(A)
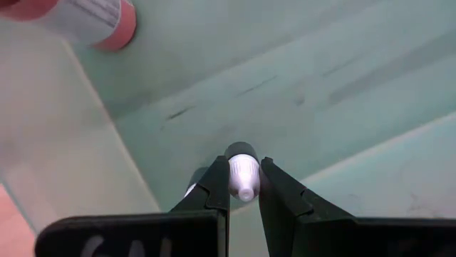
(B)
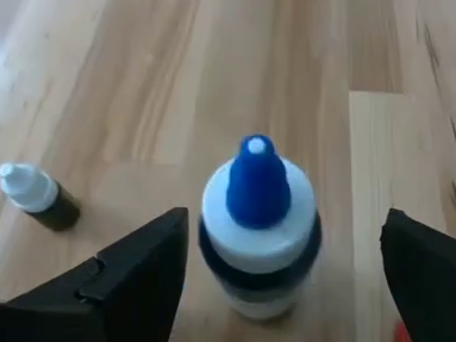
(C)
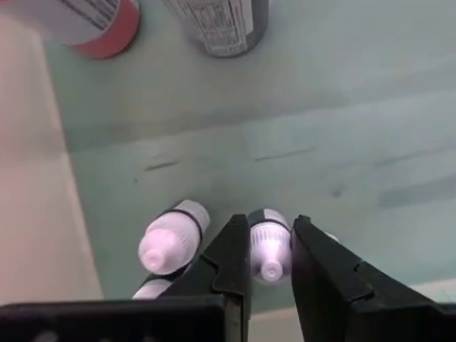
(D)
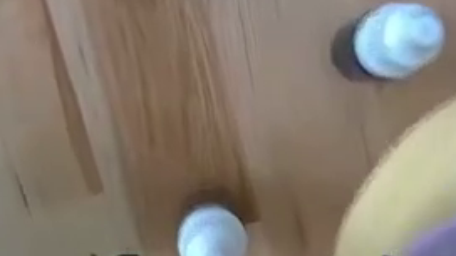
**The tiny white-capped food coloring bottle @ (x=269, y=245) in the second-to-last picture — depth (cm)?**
9.8

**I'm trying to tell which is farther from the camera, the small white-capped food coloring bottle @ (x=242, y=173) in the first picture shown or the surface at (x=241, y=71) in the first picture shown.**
surface at (x=241, y=71) in the first picture shown

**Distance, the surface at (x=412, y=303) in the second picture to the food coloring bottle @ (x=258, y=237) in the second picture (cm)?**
3.9

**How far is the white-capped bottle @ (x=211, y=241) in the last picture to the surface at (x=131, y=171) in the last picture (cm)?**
4.1

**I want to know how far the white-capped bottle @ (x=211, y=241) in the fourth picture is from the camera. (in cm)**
13.5

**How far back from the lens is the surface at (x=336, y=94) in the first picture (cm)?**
13.5

